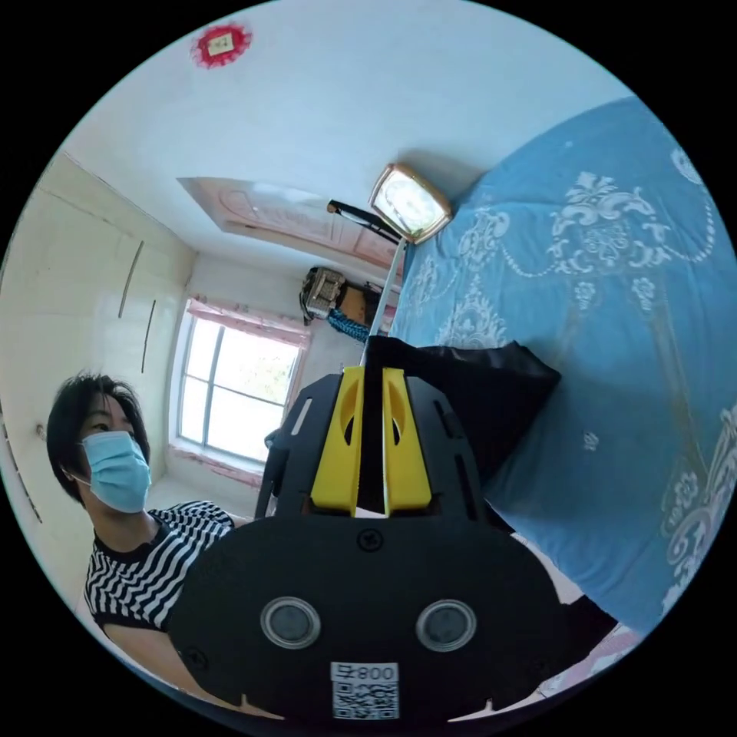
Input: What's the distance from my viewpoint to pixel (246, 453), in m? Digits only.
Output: 3.85
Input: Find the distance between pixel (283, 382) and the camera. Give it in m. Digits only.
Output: 3.75
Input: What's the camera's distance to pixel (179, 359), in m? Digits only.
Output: 3.30
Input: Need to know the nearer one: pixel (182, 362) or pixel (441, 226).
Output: pixel (441, 226)
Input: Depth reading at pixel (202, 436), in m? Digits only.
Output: 3.70
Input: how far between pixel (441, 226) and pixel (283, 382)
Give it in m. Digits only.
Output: 3.56
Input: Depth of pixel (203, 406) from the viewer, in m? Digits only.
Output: 3.63
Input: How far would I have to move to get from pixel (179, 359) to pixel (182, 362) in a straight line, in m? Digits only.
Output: 0.11
